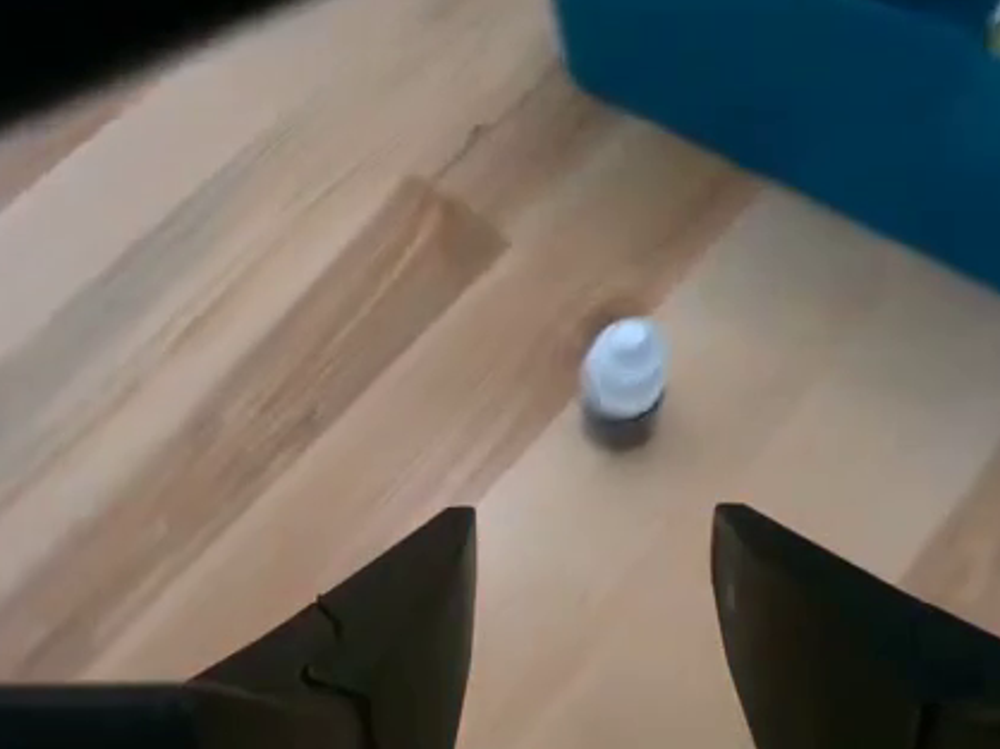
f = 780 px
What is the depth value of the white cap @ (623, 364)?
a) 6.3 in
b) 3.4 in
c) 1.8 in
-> a
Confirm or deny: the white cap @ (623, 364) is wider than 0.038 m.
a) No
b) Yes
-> a
